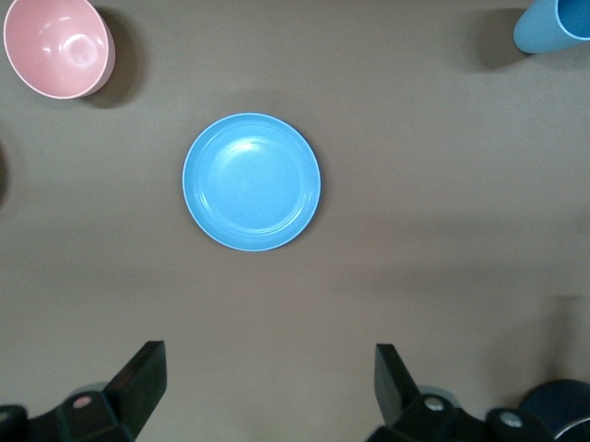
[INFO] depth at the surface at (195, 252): 21.9 in
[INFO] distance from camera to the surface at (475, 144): 20.0 in
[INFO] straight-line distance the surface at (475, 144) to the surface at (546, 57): 5.7 in
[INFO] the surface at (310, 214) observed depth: 20.4 in
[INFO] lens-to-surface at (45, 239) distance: 22.1 in
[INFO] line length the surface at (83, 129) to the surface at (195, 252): 9.7 in
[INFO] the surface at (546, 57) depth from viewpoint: 19.0 in
